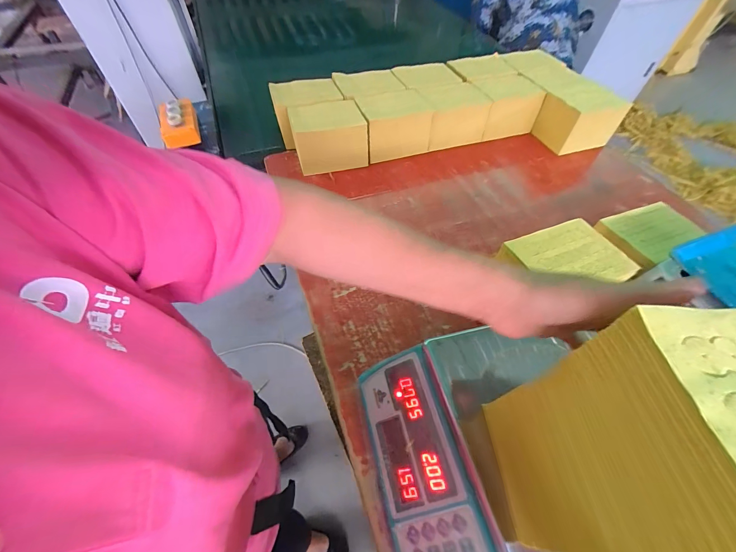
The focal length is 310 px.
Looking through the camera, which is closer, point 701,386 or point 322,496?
point 701,386

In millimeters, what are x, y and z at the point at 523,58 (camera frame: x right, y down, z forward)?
(434, -606, 871)

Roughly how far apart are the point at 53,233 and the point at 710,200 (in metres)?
2.91

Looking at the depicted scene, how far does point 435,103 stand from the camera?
75.3 cm

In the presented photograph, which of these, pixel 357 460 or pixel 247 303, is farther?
pixel 247 303

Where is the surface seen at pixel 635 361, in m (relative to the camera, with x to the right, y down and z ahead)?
(0.155, 0.049, 0.181)

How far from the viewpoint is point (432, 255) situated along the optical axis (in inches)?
10.28

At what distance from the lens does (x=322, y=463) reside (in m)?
1.16

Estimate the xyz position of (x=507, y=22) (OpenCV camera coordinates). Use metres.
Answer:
(0.616, -1.124, 1.385)

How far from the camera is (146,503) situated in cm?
16.7

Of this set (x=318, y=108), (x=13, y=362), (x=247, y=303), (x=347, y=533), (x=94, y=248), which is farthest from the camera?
(x=247, y=303)

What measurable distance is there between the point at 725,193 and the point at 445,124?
89.24 inches

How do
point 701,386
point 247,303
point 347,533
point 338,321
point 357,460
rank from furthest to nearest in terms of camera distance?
point 247,303 → point 347,533 → point 338,321 → point 357,460 → point 701,386

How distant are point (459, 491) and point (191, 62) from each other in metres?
1.33

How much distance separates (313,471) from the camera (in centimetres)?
115.4

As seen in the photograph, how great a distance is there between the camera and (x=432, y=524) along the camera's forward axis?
0.32 m

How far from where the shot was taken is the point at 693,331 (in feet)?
0.58

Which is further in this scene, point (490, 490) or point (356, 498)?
point (356, 498)

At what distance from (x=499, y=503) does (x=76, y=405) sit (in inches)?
13.82

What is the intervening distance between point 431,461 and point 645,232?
0.57 m

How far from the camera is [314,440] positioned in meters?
1.20

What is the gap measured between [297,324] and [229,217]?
4.062ft

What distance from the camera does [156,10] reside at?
2.936 ft
